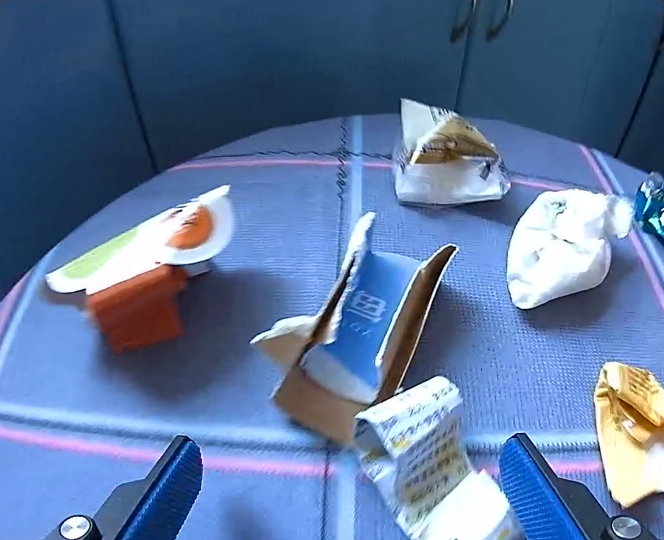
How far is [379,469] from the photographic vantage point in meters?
0.110

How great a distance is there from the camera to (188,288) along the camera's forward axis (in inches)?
6.76

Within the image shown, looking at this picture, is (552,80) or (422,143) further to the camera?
(552,80)

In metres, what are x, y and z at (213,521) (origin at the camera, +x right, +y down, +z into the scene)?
(-0.038, 0.077, 0.110)

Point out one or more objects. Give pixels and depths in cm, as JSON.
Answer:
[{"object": "torn blue box", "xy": [365, 332], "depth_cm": 15.3}, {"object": "white wrapper", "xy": [555, 250], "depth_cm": 16.0}, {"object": "yellow wrapper", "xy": [651, 435], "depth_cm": 11.6}]

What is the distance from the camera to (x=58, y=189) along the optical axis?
29.1 centimetres

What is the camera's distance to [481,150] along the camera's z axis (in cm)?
19.9

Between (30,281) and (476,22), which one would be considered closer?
(30,281)

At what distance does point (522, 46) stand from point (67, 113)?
0.544 m

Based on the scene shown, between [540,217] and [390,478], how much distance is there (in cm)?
13.0

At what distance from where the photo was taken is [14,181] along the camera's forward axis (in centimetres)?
26.0

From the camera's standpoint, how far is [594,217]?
0.164m

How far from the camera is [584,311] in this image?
0.536 feet

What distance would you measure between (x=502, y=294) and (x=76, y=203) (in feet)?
1.085

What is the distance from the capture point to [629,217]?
174 millimetres

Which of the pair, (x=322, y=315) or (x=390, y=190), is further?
(x=390, y=190)

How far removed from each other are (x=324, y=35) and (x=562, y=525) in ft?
1.281

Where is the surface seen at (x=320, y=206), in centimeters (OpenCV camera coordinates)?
(-0.6, -3.1, 20.4)
